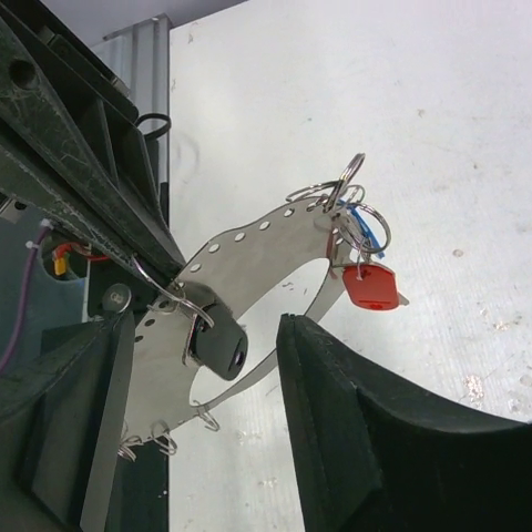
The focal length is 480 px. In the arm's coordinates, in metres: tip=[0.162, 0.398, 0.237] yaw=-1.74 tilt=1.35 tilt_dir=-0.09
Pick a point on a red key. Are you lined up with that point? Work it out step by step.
Red key: at (368, 279)
Spot straight below the gripper: (230, 345)
Gap right in the image ≈ 0.049 m
Gap up in the image ≈ 0.030 m
Image right, in the arm's axes = (cos(yaw), sin(yaw)) = (cos(-1.74), sin(-1.74)) = (-0.168, -0.986)
Image up, in the arm's axes = (-sin(yaw), cos(yaw)) = (0.986, -0.168)
Move = gap right * image right + gap up * image up = 0.049 * (-0.168, -0.986) + 0.030 * (0.986, -0.168) = (0.021, -0.053) m
Goal = tip + move = (0.162, 0.398) + (0.021, -0.053) = (0.183, 0.345) m
Distance to move = sqrt(0.021^2 + (-0.053)^2) = 0.057 m
Lined up (within 0.02 m)? 0.057 >= 0.02, so no
